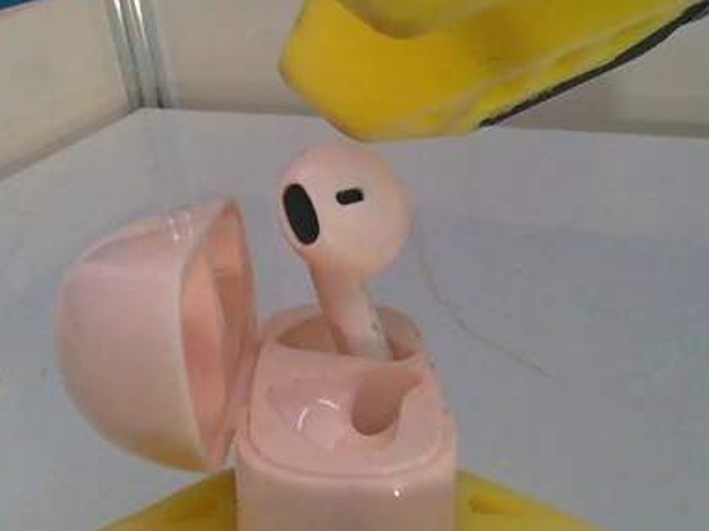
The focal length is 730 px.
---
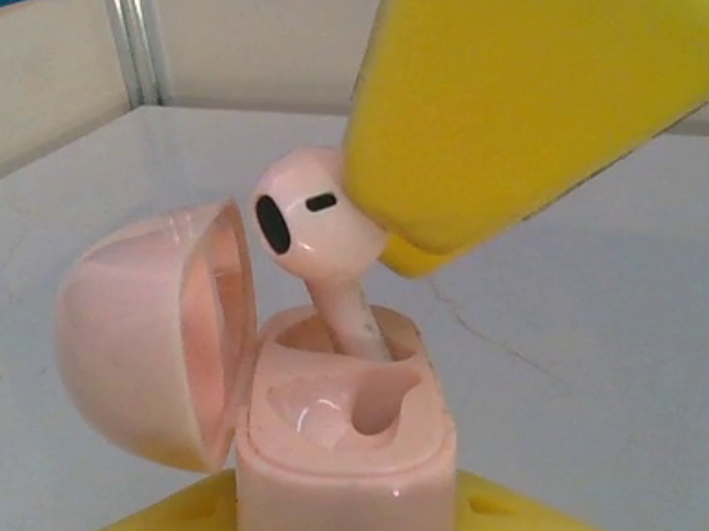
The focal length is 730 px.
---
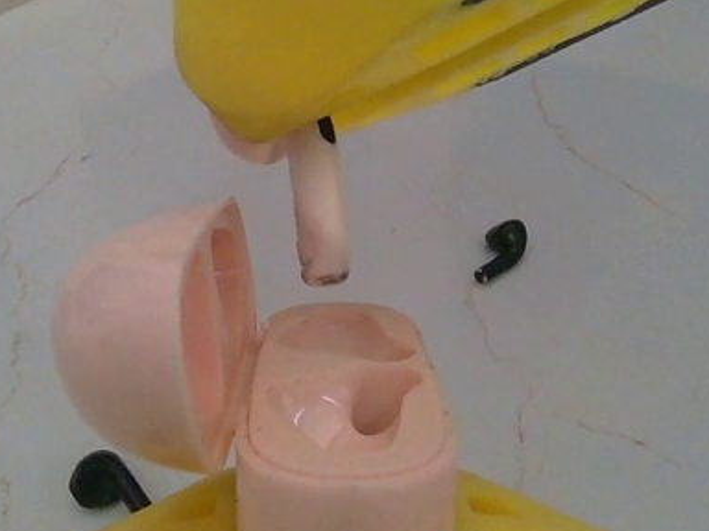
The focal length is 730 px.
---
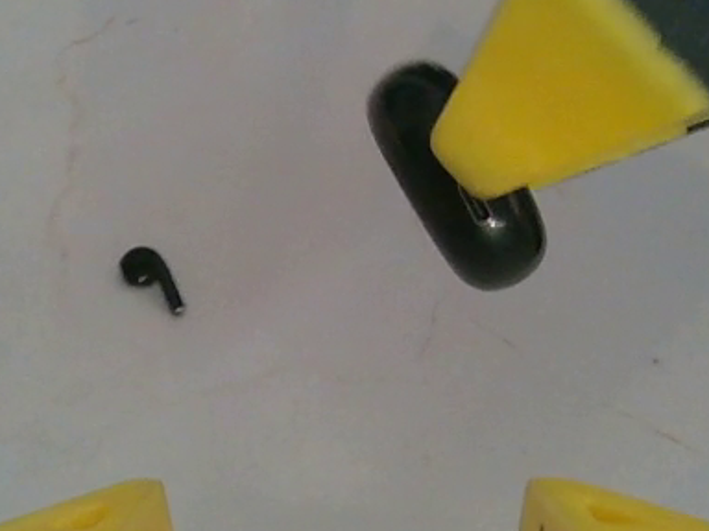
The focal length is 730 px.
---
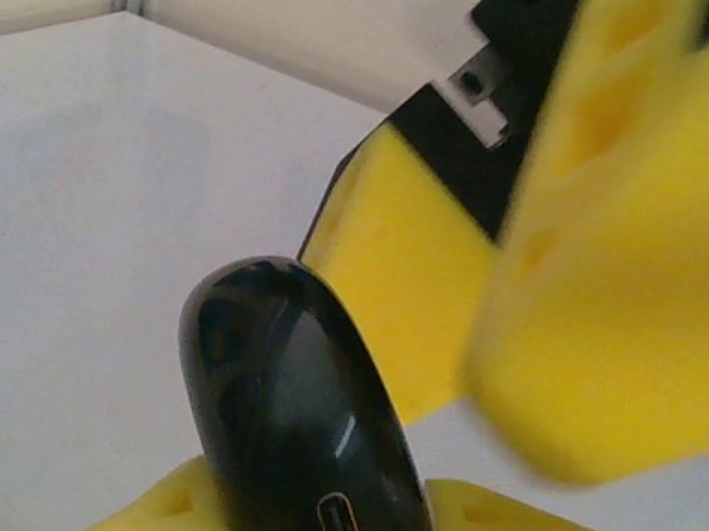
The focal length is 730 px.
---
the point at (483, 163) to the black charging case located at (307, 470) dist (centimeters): 9.1
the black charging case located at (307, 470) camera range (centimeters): 6.7
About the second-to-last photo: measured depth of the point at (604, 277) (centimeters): 37.0
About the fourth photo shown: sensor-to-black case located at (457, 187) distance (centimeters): 12.8
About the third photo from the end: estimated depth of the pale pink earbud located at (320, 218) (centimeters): 8.4
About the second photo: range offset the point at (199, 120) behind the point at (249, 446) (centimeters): 62.8
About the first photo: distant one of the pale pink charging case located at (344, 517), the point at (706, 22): point at (706, 22)
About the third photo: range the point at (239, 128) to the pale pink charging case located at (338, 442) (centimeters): 3.7
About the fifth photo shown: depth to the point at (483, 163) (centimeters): 14.4
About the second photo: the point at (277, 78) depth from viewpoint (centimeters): 74.4
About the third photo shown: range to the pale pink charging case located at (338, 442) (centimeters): 6.8
